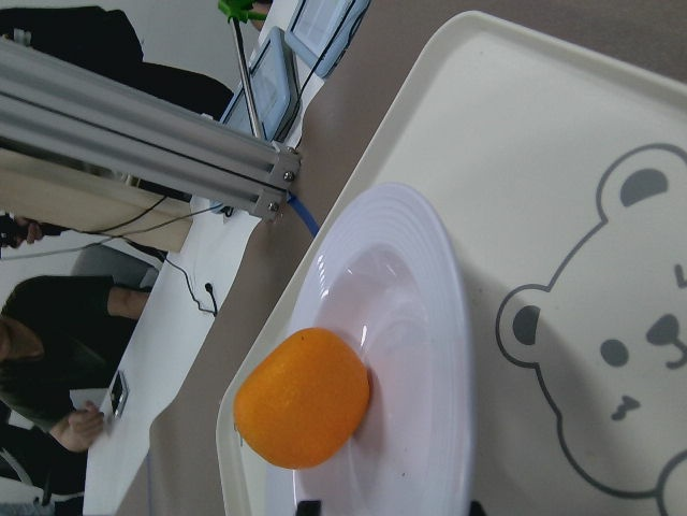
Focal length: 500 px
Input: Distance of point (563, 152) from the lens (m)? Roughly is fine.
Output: Approximately 0.22 metres.
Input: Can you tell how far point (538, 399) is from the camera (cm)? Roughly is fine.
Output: Point (538, 399) sits about 20 centimetres away.
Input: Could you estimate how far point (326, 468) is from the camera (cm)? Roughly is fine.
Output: About 21 centimetres.
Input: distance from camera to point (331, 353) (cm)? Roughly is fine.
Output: 20 centimetres, roughly.
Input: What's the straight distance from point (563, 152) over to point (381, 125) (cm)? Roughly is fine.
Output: I get 13 centimetres.
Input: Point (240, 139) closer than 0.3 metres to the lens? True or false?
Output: false
